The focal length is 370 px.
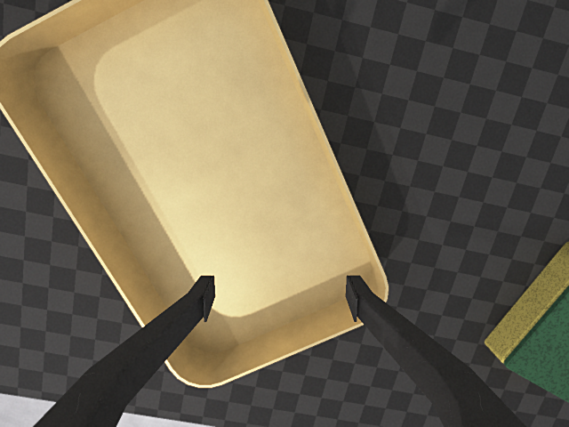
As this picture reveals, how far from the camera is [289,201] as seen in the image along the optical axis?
0.293 m

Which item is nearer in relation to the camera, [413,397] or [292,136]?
[292,136]

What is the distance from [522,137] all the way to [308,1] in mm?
192

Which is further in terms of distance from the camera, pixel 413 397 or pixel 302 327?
pixel 413 397

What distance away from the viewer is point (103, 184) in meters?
0.286

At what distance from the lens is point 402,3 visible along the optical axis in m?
0.262

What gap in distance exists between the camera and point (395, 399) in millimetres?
349

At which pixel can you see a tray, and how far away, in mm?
(193, 171), 285 mm

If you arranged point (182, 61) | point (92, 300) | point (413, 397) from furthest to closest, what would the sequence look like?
point (413, 397) > point (92, 300) > point (182, 61)

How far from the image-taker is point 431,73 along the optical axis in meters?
0.274

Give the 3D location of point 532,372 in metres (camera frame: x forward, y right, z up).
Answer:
(0.303, 0.202, -0.129)

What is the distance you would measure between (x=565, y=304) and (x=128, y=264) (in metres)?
0.340

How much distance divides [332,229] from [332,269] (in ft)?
0.115

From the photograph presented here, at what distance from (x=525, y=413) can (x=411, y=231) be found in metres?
0.224

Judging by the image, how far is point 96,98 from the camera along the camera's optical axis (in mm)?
269

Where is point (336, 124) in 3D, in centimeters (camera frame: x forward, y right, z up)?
(28.2, 3.9, 6.7)

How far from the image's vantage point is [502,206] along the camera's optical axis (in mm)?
303

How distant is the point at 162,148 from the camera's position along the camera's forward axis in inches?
11.01
